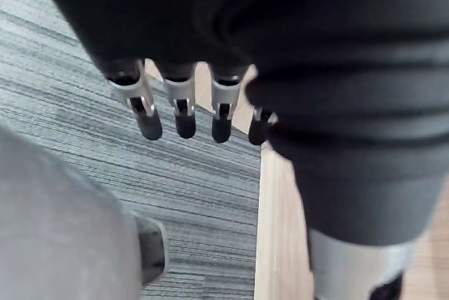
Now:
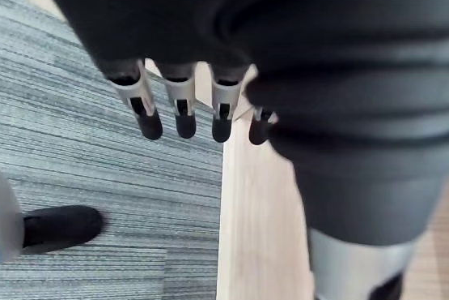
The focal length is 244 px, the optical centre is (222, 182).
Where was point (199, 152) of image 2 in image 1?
[237, 179]
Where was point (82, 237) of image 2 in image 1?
hidden
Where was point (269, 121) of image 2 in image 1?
on the gripper
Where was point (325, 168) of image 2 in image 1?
on the gripper
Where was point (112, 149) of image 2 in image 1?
[158, 176]
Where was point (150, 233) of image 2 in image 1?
[190, 259]
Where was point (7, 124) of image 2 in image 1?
[68, 152]
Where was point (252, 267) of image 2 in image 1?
out of view
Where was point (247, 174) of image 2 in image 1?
[286, 203]
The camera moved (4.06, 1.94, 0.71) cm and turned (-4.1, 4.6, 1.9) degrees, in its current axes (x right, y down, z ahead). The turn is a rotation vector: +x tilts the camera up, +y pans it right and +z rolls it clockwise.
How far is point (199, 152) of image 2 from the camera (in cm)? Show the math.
Match in image 1: (237, 179)
Lens distortion: small
Without the rotation = (237, 179) rotated by (4.1, -4.6, -1.9) degrees = (217, 161)
Disparity in x = 217 − 199 = 18 px
Pixels from centre = 217 − 222 = -5 px
Depth = (focal length × move right − pixels from centre × move ahead) / disparity = (244 × 4.06 − (-5) × 0.71) / 18 = (990.64 − (-3.55)) / 18 = 994.19 / 18 = 55.2 cm
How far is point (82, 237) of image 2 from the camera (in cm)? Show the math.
Match in image 1: hidden, so can't triangulate
Depth ≈ 39.9 cm
